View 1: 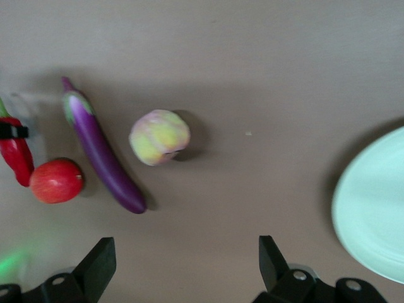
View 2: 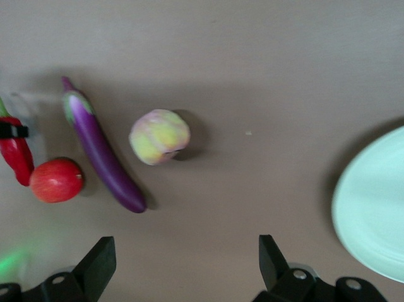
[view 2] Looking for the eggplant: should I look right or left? left
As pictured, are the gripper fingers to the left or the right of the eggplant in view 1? right
